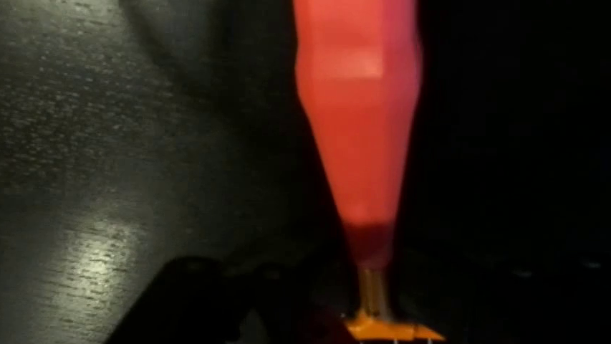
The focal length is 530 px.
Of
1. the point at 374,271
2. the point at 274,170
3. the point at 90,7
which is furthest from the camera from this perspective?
the point at 274,170

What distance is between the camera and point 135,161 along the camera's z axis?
17.8cm

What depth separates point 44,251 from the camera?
0.197 meters

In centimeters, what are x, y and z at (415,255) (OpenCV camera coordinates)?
(2.8, 2.2, 13.9)

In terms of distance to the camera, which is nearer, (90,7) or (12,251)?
(90,7)

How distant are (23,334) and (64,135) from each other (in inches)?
3.97

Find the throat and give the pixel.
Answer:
(374, 290)

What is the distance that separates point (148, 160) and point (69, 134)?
1.10 inches

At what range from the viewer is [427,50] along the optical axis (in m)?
0.155

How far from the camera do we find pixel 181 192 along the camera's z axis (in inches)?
7.18

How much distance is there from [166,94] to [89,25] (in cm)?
3.1

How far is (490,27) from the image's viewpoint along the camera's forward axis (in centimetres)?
15.1

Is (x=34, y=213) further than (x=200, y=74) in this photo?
Yes

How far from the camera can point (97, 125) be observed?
172 millimetres

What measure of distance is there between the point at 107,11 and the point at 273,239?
0.092m

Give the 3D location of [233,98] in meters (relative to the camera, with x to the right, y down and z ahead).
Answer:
(-0.023, -0.023, 0.165)

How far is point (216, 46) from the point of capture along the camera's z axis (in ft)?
0.519

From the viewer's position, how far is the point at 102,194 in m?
0.185
